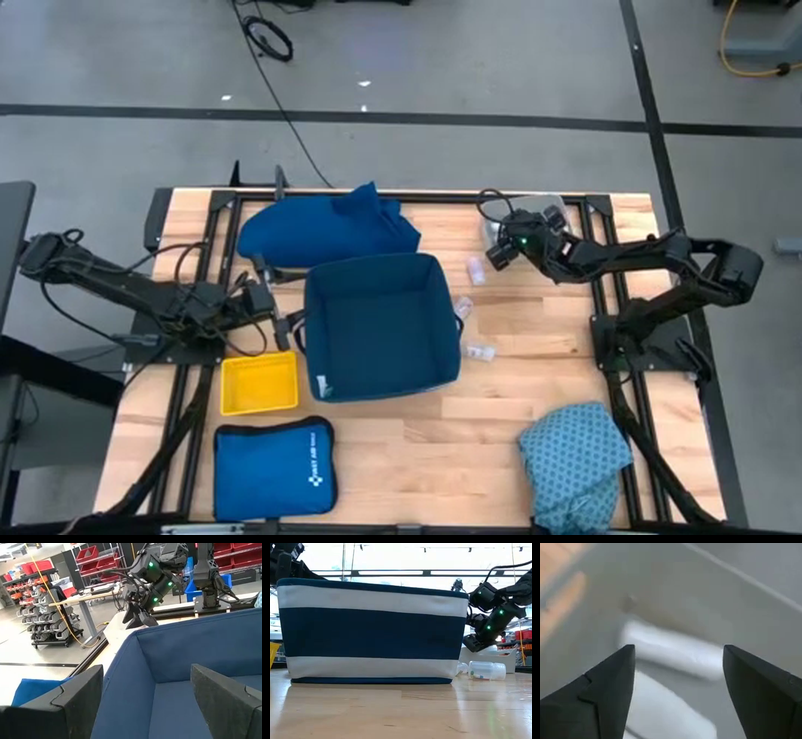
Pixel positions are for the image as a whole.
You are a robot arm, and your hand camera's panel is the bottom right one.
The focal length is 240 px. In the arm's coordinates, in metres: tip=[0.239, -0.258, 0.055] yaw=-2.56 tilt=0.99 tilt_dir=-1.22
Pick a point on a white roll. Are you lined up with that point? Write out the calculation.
White roll: at (670, 651)
Where the gripper would land, going straight down: (645, 691)
Error right in the picture: about 0.017 m
Error up in the picture: about 0.030 m
Picture right, in the arm's axes = (cos(yaw), sin(yaw)) = (cos(-2.56), sin(-2.56)) = (-0.836, -0.549)
Picture up, in the arm's axes = (-sin(yaw), cos(yaw)) = (0.549, -0.836)
Move = error right * picture right + error up * picture up = 0.017 * (-0.836, -0.549) + 0.030 * (0.549, -0.836) = (0.002, -0.034) m
New position = tip + move = (0.239, -0.258) + (0.002, -0.034) = (0.241, -0.292) m
Distance to move = sqrt(0.002^2 + (-0.034)^2) = 0.034 m
Lined up (within 0.02 m)? 0.034 >= 0.02, so no
